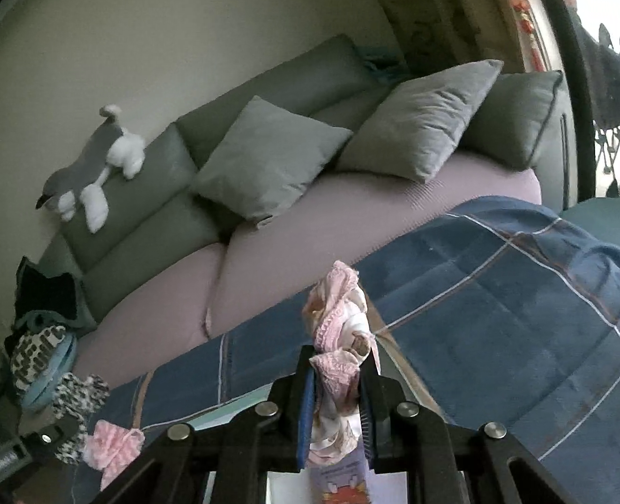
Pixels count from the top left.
The point at column 101, row 276 has a depth from the camera of 100.7 cm.
The 3D distance between the point at column 134, row 472 and the point at column 457, row 384 comes to 25.7 cm.
From the viewpoint, the point at column 113, row 305 is farther than the point at column 134, row 472 by approximately 97.0 cm.
The depth of the point at column 377, row 275 is 40.4 cm.
The point at column 457, row 384 is at a depth of 21.7 cm.
